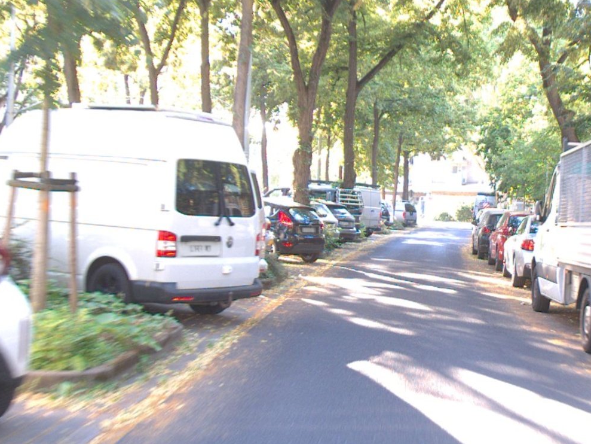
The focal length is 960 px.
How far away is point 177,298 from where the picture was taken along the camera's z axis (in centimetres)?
1117

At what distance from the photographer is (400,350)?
1001 centimetres

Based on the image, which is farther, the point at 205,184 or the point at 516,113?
the point at 516,113

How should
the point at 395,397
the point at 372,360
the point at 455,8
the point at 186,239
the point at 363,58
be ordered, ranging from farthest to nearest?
the point at 363,58 → the point at 455,8 → the point at 186,239 → the point at 372,360 → the point at 395,397

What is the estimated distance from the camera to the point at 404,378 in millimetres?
8478

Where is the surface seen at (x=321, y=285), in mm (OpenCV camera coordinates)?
(488, 1120, 17846)

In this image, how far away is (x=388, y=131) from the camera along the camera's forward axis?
62577mm

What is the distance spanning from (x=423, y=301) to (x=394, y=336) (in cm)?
414

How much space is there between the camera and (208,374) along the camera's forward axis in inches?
336

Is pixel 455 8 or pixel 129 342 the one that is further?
pixel 455 8

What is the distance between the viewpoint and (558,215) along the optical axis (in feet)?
39.9

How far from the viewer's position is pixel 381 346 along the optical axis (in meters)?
10.5

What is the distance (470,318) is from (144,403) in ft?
23.2

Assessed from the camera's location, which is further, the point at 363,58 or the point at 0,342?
the point at 363,58

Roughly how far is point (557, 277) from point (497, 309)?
2266 millimetres

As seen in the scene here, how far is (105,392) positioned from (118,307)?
3394mm

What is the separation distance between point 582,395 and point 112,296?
216 inches

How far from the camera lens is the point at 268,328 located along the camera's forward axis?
464 inches

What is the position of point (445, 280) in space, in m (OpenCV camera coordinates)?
(3.11, 1.15, 19.83)

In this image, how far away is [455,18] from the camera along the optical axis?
108 ft

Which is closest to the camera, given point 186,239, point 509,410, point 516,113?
point 509,410

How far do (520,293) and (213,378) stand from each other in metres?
10.3

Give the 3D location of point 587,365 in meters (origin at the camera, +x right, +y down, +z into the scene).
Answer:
(2.85, 1.34, 9.23)
